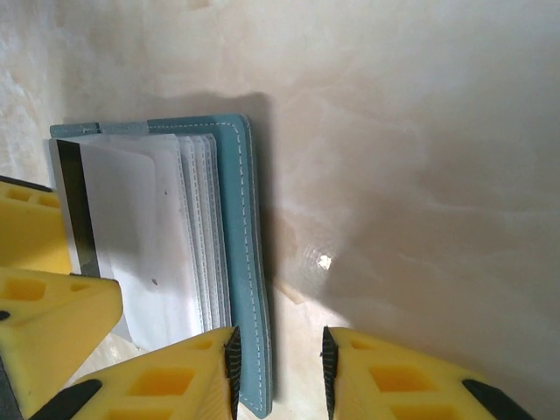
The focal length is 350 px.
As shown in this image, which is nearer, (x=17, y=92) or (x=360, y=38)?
(x=360, y=38)

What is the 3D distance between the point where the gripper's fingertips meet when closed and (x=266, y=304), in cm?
2.2

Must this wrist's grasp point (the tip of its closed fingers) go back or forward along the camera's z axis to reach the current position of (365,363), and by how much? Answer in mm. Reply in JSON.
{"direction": "back", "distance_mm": 24}

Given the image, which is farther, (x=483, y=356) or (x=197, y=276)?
(x=197, y=276)

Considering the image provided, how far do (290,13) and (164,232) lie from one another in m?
0.075

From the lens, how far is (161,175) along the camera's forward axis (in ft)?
0.353

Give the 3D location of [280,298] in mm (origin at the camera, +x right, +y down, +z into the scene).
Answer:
(0, 27, 111)

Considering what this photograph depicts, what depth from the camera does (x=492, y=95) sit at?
6.3cm

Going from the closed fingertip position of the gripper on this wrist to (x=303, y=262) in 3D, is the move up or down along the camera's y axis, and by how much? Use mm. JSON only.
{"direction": "up", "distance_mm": 21}

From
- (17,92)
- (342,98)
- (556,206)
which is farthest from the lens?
(17,92)

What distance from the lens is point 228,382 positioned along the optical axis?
0.085 metres

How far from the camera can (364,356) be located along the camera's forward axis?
0.236 feet

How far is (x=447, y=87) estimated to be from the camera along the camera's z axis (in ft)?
0.221

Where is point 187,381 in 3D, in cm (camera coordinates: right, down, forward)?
(-1.8, 3.3, 6.7)

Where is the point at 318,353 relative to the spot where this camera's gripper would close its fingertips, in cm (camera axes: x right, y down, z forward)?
(1.1, 0.8, 1.3)

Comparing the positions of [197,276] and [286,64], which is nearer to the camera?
[286,64]

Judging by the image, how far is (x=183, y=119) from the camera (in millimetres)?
116

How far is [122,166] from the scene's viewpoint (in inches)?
4.62

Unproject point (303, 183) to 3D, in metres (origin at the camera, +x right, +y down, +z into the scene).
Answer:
(0.006, -0.008, 0.095)

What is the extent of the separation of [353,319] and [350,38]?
2.80 inches

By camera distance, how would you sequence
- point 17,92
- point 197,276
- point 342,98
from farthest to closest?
point 17,92 → point 197,276 → point 342,98

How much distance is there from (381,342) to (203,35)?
0.102 meters

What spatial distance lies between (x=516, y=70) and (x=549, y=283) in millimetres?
39

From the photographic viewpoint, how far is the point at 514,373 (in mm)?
71

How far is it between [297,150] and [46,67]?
0.182 m

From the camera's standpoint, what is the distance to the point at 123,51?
13.9 centimetres
